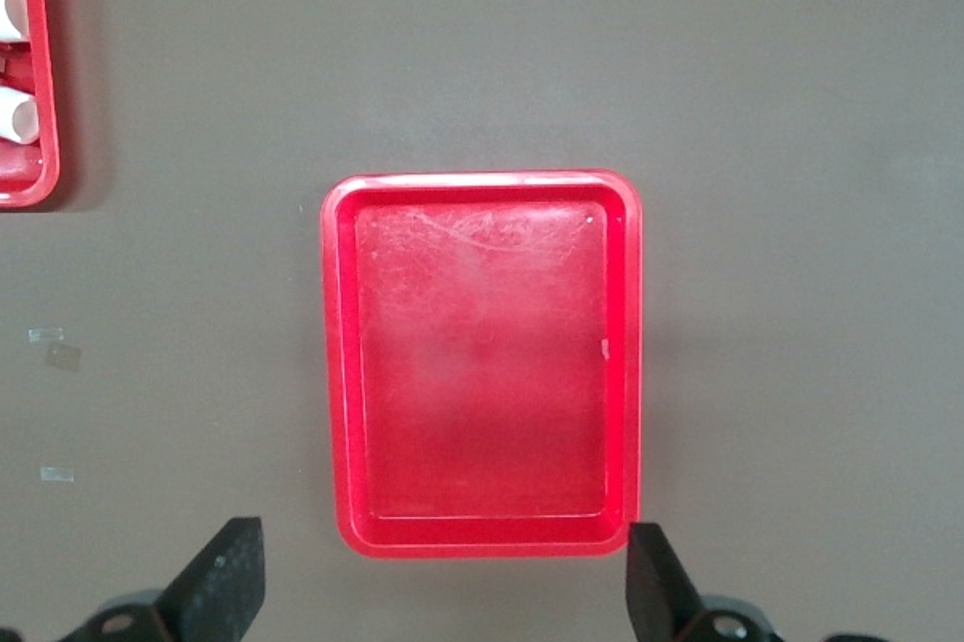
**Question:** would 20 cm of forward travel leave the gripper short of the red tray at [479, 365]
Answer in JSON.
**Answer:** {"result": true}

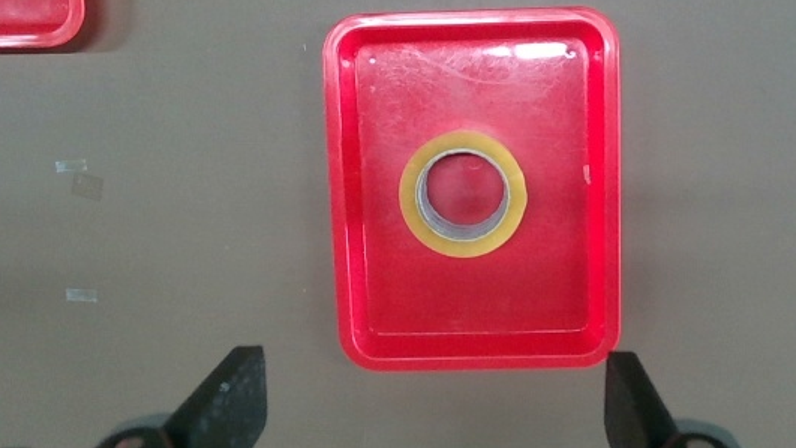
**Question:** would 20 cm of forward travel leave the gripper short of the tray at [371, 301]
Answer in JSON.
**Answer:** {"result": true}

